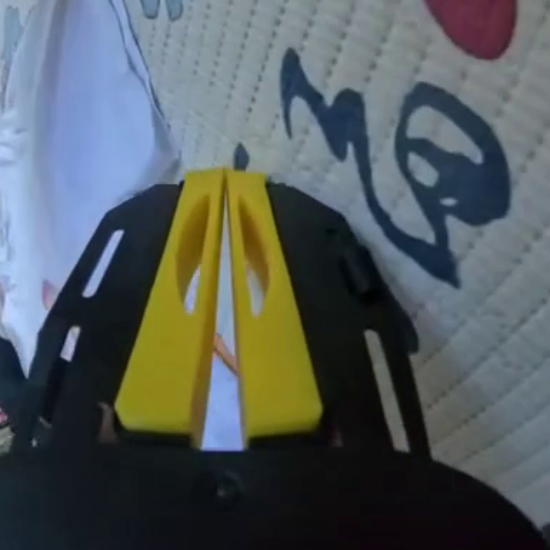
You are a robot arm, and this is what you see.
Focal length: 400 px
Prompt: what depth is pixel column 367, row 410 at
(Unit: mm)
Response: 69 mm.

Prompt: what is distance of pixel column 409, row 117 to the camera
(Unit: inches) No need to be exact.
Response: I'd say 4 in.

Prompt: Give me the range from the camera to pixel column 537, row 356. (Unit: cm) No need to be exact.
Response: 10 cm or so.

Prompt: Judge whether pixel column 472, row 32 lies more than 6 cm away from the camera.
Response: yes

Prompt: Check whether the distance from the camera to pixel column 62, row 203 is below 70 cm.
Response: yes

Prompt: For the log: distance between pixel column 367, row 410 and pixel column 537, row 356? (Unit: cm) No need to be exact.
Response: That's roughly 7 cm.

